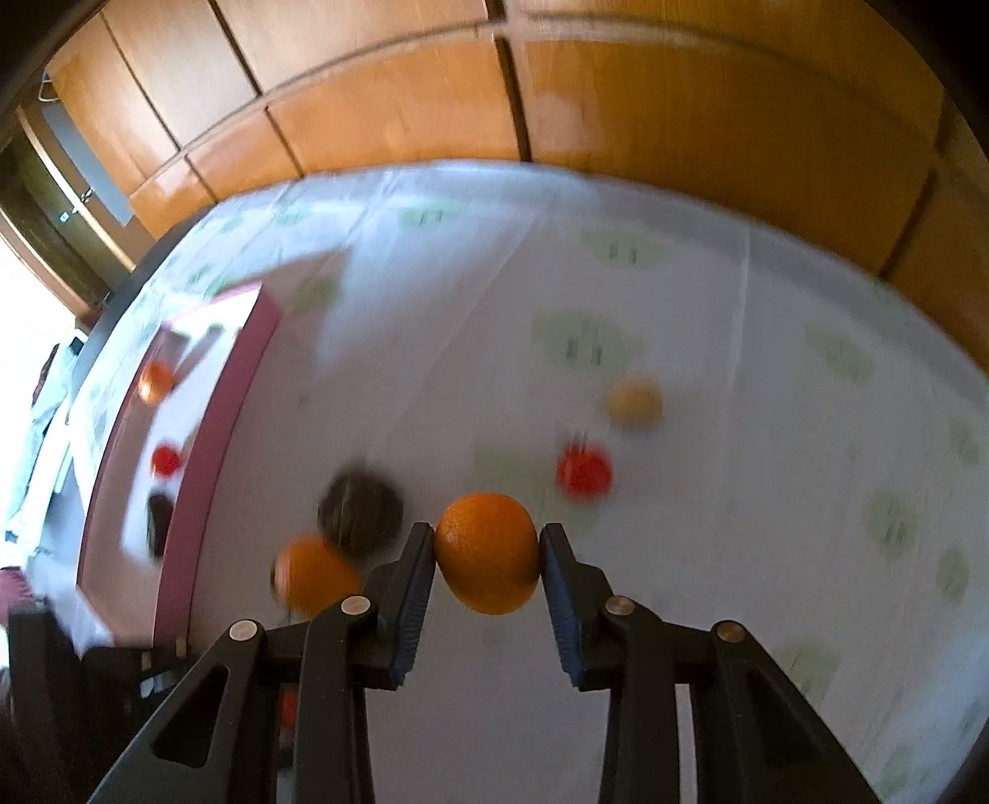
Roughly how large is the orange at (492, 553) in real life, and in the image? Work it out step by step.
Actual size ≈ 2.9 cm
Endpoints: (435, 553), (538, 553)
Size in pixels = 538 − 435 = 103 px
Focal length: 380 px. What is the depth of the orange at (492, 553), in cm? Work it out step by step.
Depth = focal length × actual size / size in pixels = 380 × 2.9 / 103 = 10.7 cm
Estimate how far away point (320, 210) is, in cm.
34.2
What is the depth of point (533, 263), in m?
0.240
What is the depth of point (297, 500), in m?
0.198
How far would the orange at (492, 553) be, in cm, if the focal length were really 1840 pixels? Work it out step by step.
Depth = focal length × actual size / size in pixels = 1840 × 2.9 / 103 = 51.8 cm
